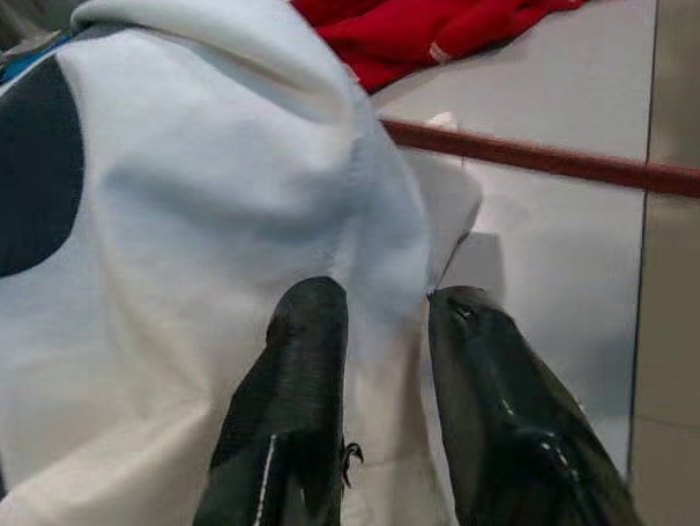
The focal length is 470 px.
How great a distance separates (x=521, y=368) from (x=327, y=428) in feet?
0.09

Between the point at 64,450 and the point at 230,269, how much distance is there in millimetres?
51

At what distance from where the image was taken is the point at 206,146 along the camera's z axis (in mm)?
102

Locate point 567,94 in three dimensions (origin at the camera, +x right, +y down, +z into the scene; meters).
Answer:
(0.147, -0.114, 0.318)

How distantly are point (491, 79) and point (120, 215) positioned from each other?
339mm

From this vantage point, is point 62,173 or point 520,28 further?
point 520,28

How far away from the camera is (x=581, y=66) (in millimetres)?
335

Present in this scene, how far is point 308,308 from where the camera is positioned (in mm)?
86

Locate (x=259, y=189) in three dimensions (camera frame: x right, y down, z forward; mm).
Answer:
(-20, -16, 101)

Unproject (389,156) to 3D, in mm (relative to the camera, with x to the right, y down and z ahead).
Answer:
(9, -25, 110)

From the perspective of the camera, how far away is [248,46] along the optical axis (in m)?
0.10

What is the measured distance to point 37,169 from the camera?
0.11 m

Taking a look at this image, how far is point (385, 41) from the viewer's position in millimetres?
425

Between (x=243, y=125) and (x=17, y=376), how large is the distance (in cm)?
7.5

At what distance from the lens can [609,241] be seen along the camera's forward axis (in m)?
0.22

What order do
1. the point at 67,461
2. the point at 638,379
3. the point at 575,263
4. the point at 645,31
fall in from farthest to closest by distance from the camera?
the point at 645,31, the point at 575,263, the point at 638,379, the point at 67,461

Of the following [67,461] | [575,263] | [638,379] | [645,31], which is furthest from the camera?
[645,31]

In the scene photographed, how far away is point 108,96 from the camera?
10.7 cm

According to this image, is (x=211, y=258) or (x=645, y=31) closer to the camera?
(x=211, y=258)

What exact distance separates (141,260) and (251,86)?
0.05m

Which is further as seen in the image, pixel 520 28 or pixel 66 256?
pixel 520 28

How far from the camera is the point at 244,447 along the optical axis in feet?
0.19
